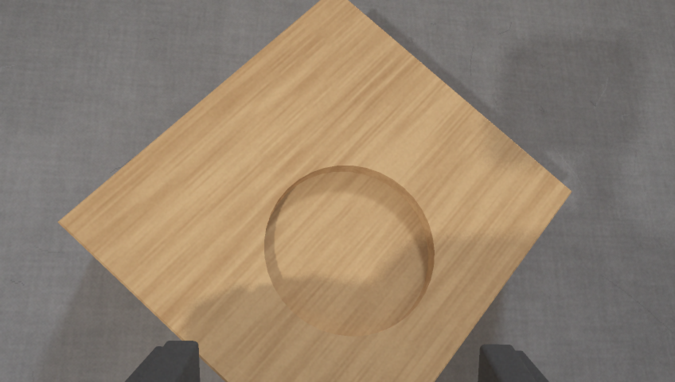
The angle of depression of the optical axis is 69°.
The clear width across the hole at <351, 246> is 5 cm.
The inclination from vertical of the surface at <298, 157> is 90°.
